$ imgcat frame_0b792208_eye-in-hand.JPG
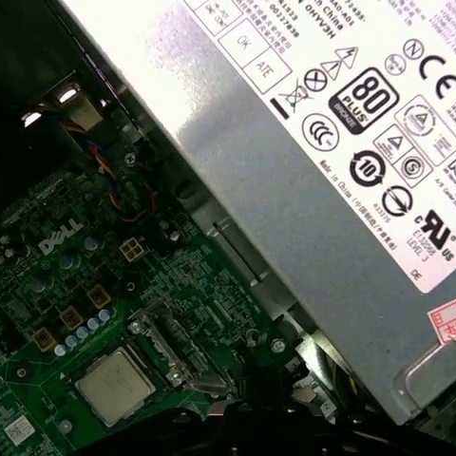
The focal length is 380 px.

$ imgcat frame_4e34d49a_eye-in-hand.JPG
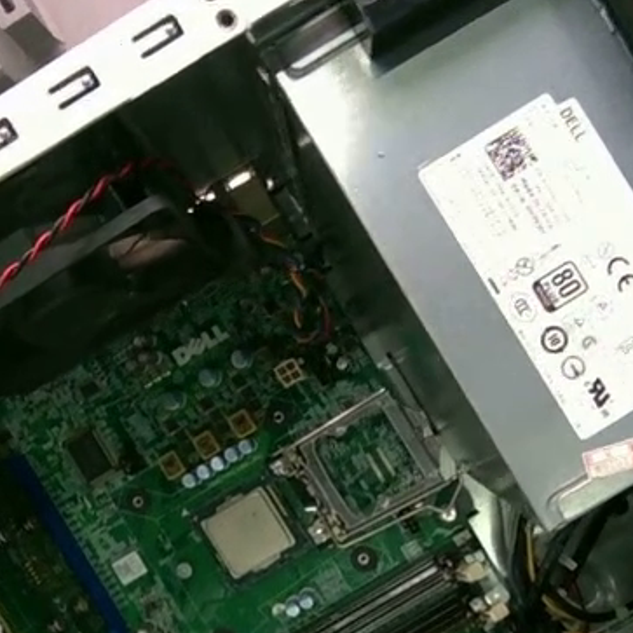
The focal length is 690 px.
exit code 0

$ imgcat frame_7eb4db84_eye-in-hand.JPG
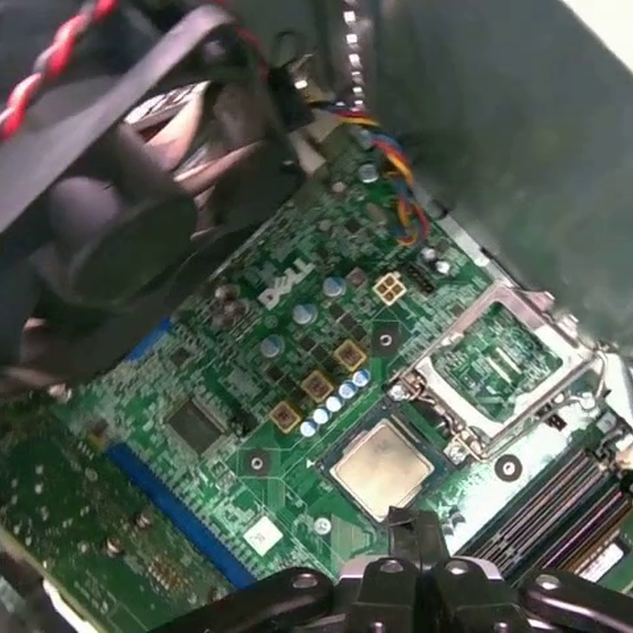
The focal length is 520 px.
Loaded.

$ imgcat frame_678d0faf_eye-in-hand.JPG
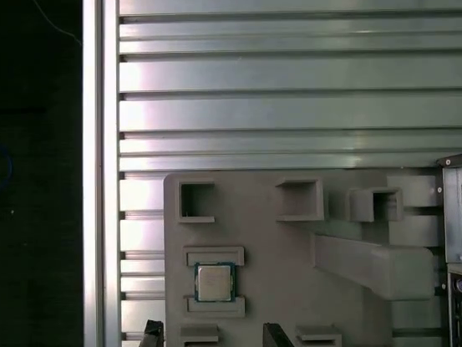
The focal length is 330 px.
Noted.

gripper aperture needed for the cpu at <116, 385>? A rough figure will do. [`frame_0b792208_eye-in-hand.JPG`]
Just about 3cm.
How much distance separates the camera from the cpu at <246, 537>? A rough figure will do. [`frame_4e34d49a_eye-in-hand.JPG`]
It's 31cm away.
